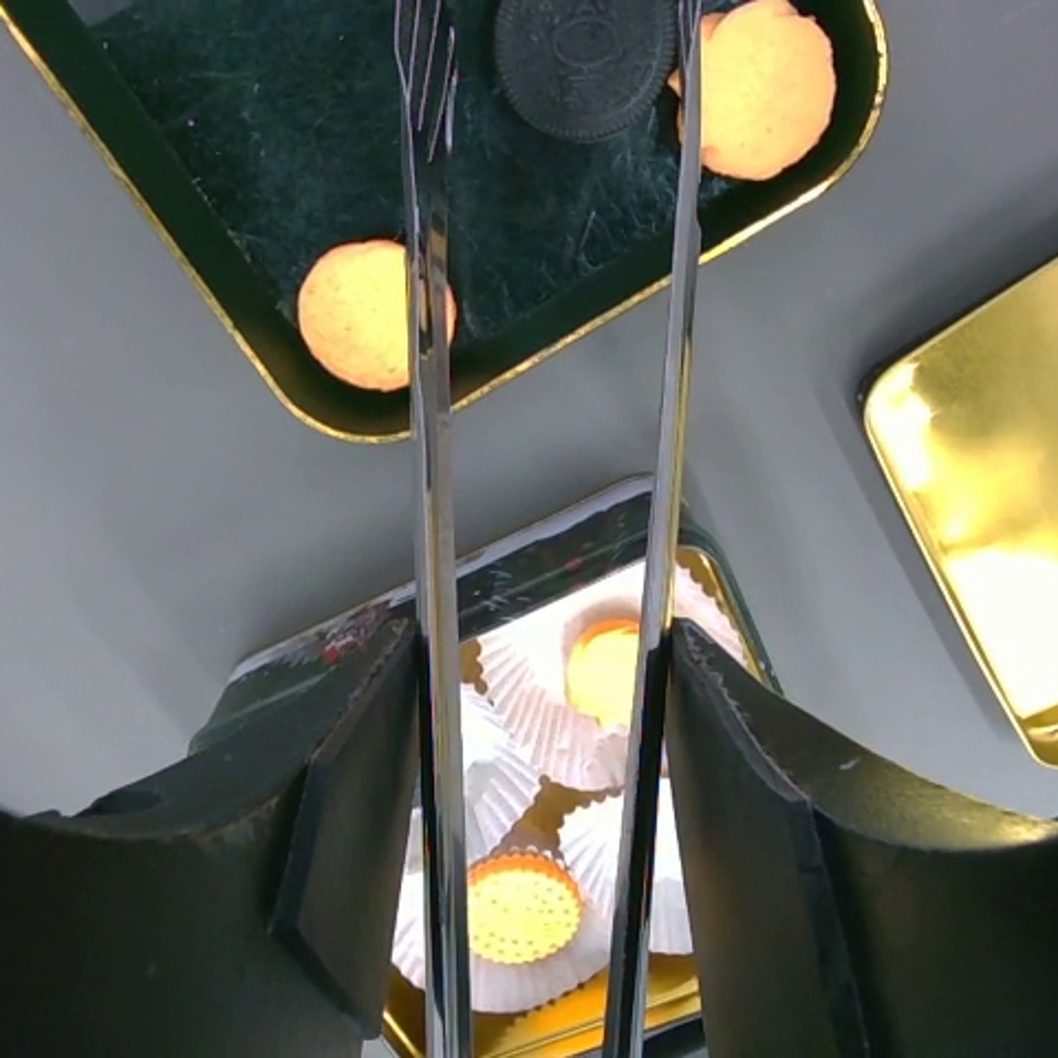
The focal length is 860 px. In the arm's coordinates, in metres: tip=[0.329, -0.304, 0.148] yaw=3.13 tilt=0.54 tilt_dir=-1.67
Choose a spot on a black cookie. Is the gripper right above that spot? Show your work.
Black cookie: pixel (580, 67)
Spot straight below the gripper: (524, 454)
Error right in the image ≈ 0.016 m
Error up in the image ≈ 0.107 m
Image right, in the arm's axes = (cos(yaw), sin(yaw)) = (cos(3.13), sin(3.13)) = (-1.000, 0.012)
Image up, in the arm's axes = (-sin(yaw), cos(yaw)) = (-0.012, -1.000)
Move = error right × image right + error up × image up = 0.016 × (-1.000, 0.012) + 0.107 × (-0.012, -1.000) = (-0.017, -0.107) m
Goal = tip + move = (0.329, -0.304) + (-0.017, -0.107) = (0.312, -0.411) m
Distance to move = √((-0.017)² + (-0.107)²) = 0.108 m
Lined up (within 0.02 m)? 0.108 ≥ 0.02, so no
